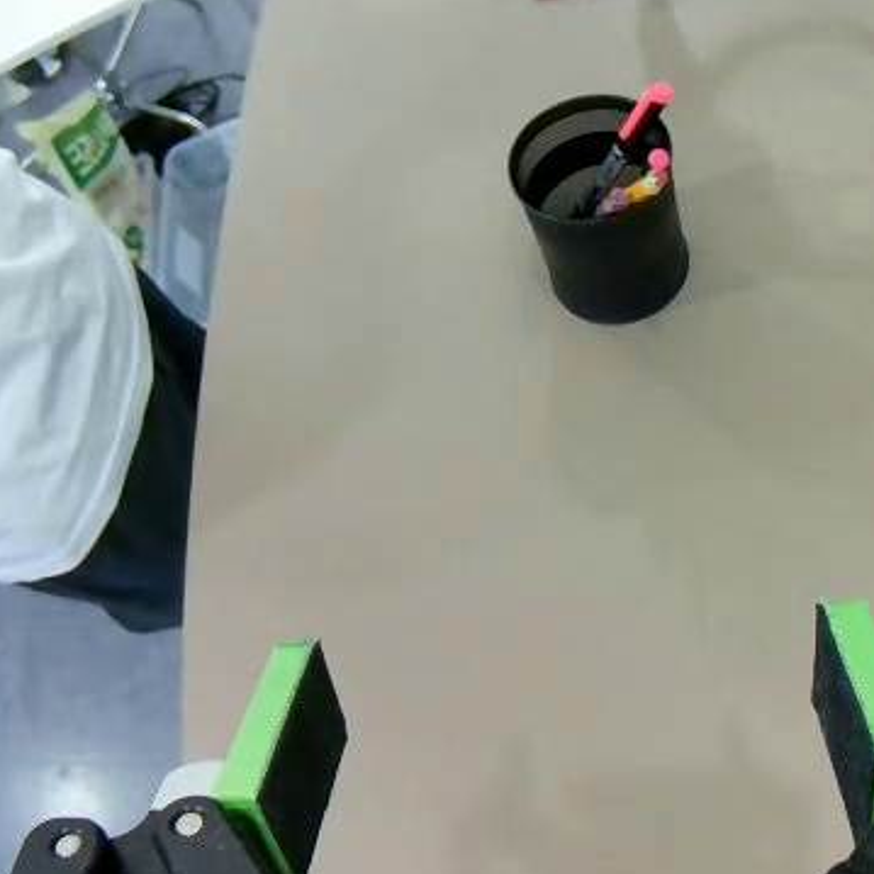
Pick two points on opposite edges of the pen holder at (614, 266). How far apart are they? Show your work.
Real span ≈ 12.5 cm
Edges: (564, 102), (648, 315)
Apparent span = sqrt((648 - 564)^2 + (315 - 102)^2) = 229 px
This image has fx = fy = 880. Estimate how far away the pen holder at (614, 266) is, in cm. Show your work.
Depth = focal length * real span / apparent span = 880 * 12.5 / 229 = 48.0 cm
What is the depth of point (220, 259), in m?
0.587
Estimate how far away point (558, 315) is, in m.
0.508
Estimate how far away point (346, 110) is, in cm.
61.8
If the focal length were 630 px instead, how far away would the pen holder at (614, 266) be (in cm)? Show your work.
Depth = focal length * real span / apparent span = 630 * 12.5 / 229 = 34.4 cm
